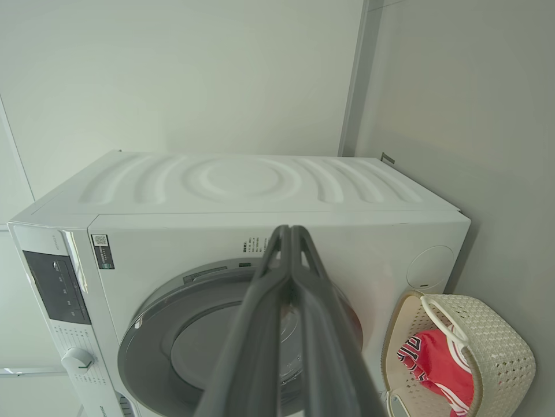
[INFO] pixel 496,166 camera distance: 18.0 inches
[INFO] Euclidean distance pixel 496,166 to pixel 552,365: 11.7 inches
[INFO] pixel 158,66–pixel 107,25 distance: 5.9 inches
